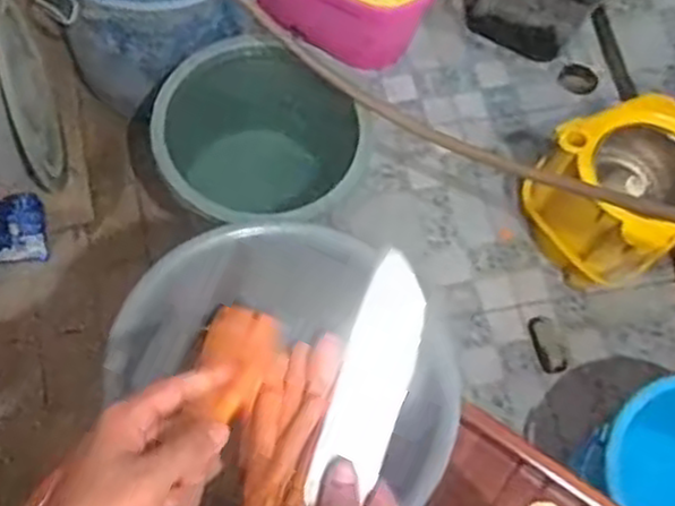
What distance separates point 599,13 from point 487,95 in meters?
0.289

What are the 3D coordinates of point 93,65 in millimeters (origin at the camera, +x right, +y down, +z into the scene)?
(-461, -350, 1505)

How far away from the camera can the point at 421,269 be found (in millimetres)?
1587

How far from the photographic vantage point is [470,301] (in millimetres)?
1577

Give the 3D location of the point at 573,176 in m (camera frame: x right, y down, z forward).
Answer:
(0.379, -0.123, 1.461)

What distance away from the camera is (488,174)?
1.748 metres

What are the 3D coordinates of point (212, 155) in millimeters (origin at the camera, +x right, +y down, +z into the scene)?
(-226, -169, 1438)

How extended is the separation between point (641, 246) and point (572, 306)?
0.219 m

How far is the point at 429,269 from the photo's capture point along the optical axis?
1.586 m

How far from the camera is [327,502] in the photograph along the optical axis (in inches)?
17.46

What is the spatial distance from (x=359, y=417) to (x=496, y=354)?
3.675 ft

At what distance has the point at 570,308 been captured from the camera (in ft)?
5.165

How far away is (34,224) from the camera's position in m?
1.456

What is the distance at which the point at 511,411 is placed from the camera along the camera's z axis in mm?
1510

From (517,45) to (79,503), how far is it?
4.995 feet

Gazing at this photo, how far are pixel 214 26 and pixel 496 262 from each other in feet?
2.201

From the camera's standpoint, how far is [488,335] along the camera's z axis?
5.121 feet

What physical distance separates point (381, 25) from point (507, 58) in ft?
0.947
